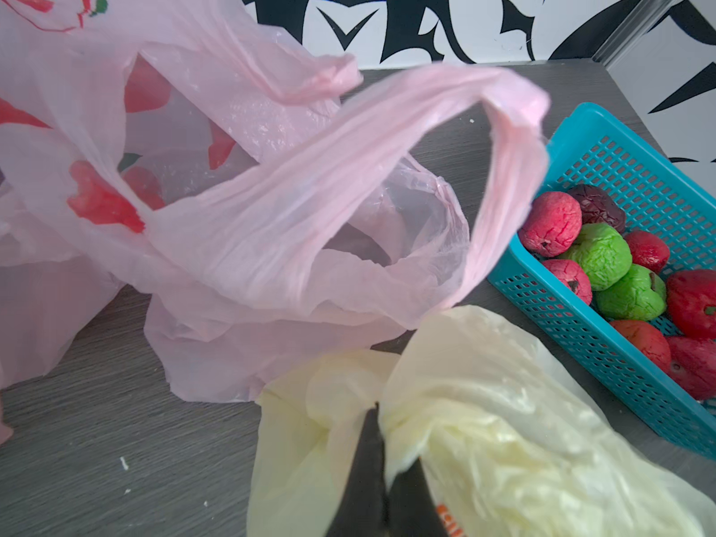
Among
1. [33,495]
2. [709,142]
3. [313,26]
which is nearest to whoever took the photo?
[33,495]

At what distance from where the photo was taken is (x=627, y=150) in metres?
0.35

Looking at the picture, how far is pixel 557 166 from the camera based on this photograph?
1.255 feet

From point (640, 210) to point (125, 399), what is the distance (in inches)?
23.43

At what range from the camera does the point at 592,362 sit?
1.023ft

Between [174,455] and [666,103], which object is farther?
[666,103]

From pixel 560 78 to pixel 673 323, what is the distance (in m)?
0.46

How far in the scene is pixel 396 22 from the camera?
409 mm

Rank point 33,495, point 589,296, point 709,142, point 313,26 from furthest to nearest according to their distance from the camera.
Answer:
point 709,142 → point 313,26 → point 589,296 → point 33,495

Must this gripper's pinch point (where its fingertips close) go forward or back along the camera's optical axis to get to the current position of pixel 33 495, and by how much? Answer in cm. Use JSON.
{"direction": "forward", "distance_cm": 13.1}

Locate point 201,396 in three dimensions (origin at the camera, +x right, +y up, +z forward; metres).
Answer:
(-0.125, -0.097, 0.254)

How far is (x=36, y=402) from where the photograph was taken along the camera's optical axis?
0.24 meters

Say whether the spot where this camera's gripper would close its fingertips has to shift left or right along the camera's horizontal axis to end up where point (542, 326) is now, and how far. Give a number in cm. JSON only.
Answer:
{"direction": "right", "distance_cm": 20.8}

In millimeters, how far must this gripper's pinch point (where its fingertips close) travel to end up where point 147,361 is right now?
248

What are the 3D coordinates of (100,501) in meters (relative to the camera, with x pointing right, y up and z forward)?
(-0.183, -0.156, 0.232)

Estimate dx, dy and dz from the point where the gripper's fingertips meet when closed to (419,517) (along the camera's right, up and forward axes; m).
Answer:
(0.005, 0.003, -0.038)

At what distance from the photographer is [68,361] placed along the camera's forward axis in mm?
255

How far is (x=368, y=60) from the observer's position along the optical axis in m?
0.44

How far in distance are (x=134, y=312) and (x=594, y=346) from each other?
42.9 centimetres

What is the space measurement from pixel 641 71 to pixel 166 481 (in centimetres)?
95.5

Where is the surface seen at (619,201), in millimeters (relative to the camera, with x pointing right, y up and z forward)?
(355, 86, 382)

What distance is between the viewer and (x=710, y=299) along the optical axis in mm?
294

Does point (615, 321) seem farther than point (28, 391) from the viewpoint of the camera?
Yes

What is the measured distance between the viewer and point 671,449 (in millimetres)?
323

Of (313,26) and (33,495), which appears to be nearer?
(33,495)

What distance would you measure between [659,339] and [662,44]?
0.59 meters

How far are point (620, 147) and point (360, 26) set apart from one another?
1.209 ft
